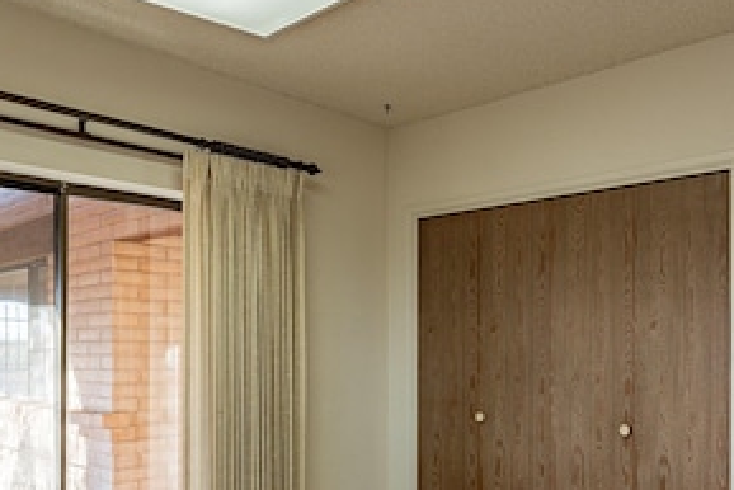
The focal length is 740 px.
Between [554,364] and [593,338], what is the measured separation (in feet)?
0.87

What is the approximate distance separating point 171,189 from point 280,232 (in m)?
0.55

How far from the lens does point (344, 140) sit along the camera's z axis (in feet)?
14.5

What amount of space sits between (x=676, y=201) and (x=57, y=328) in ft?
9.11

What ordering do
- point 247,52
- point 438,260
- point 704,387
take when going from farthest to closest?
point 438,260 → point 247,52 → point 704,387

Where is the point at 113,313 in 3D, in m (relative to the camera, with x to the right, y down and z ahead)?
(-1.14, 0.34, 3.56)

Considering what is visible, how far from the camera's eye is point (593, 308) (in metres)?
3.48

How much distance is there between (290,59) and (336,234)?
1.04 m

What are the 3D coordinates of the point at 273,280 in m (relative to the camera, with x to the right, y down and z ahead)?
(-0.45, 0.20, 3.79)

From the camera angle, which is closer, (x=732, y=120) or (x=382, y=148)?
(x=732, y=120)

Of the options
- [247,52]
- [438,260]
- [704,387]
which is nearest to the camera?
[704,387]

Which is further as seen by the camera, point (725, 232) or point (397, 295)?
point (397, 295)

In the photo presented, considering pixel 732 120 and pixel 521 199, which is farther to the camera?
pixel 521 199

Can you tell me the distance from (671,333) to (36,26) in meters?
2.97

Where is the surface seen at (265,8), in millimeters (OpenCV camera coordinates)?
(-346, -838, 2909)

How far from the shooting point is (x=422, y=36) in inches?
131

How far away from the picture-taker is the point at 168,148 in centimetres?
367

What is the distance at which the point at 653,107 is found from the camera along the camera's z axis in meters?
3.35

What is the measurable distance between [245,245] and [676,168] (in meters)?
2.05

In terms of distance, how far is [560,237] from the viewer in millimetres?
3679

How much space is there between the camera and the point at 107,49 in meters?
3.55

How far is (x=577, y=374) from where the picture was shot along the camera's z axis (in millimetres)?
3511

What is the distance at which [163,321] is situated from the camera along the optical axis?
370 centimetres
